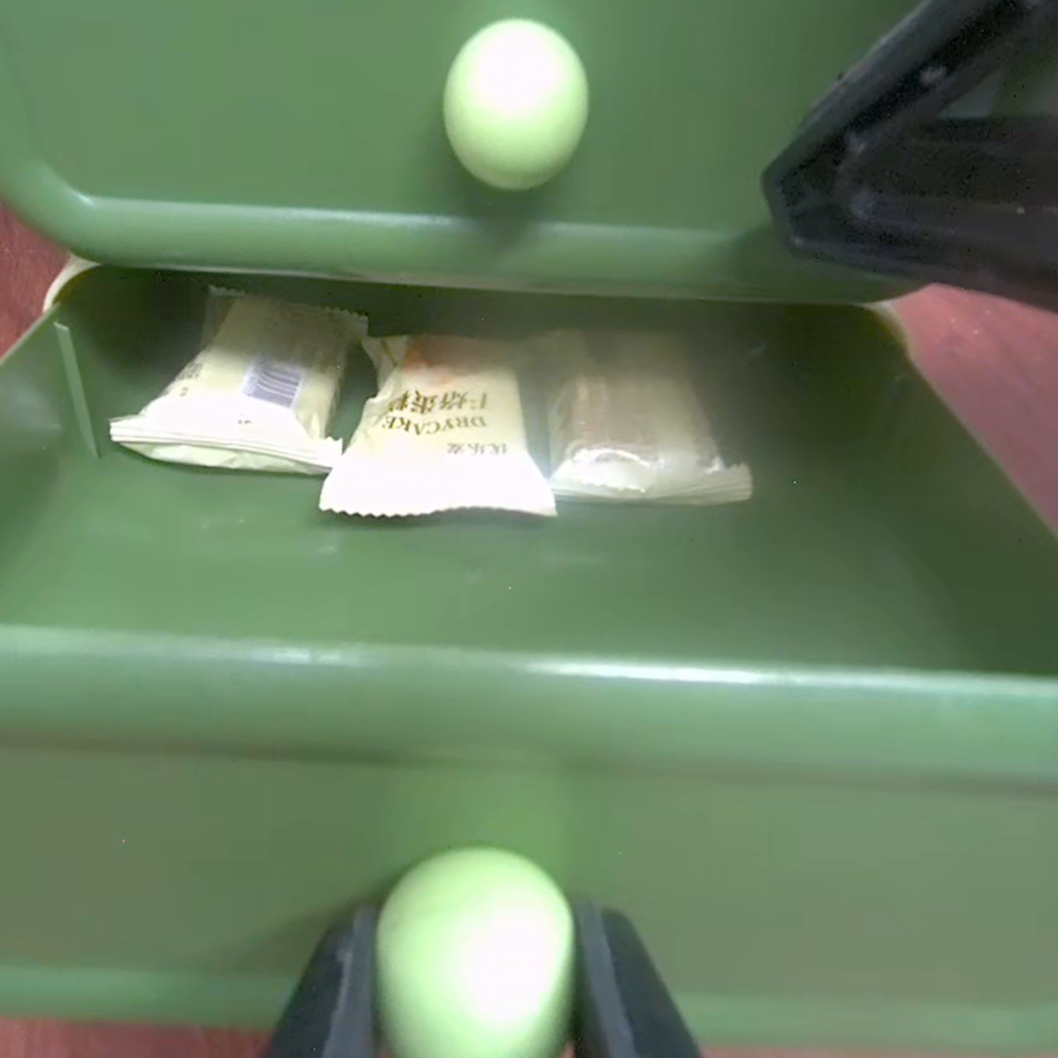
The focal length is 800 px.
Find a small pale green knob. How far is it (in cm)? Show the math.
Position in the image: (518, 78)
Endpoints: (443, 104), (587, 104)
Apparent span = 587 − 443 = 144 px
Real span ≈ 2.3 cm
Distance = focal length × real span / apparent span = 800 × 2.3 / 144 = 12.8 cm
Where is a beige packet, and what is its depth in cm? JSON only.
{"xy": [439, 452], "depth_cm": 19.2}
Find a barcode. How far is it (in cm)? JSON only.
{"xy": [271, 382], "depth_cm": 19.8}
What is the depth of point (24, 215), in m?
0.15
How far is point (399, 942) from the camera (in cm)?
8.0
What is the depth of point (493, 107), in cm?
12.3
